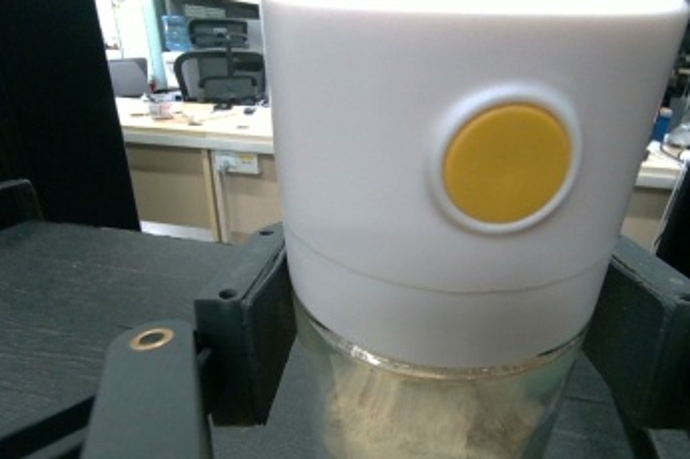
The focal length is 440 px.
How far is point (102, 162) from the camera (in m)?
1.114
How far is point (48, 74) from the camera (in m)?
1.032
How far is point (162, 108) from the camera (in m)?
1.645
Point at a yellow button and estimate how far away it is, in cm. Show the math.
Position in the image: (509, 154)
Opposite edges: (460, 209), (553, 116)
Span in pixels = √((553 - 460)² + (209 - 116)²) = 132 px
Physical span ≈ 1.5 cm
Depth = focal length · physical span / span in pixels = 440 · 1.5 / 132 = 5.0 cm
